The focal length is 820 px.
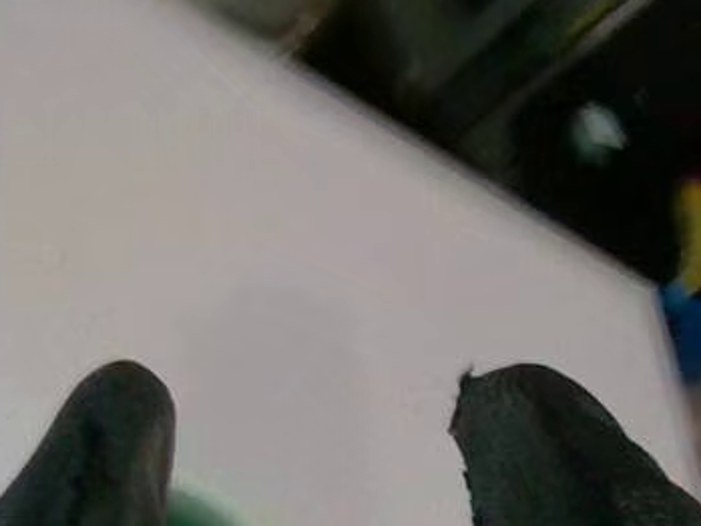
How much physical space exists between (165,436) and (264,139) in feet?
1.04

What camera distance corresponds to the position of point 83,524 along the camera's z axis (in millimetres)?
63

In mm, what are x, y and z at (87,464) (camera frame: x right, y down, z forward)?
(-24, 18, 70)

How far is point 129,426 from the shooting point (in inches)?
3.12

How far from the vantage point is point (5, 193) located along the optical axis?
11.43 inches

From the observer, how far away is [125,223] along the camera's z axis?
31.9 cm

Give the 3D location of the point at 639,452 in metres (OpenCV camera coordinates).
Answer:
(0.027, 0.018, 0.077)

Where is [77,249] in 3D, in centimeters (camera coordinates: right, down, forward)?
(-10.3, -0.5, 29.7)

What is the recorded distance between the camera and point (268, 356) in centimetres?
32.8

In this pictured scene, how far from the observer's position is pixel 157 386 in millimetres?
92

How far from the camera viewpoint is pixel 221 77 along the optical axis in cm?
39.7

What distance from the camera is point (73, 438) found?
74 millimetres

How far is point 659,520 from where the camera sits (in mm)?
67
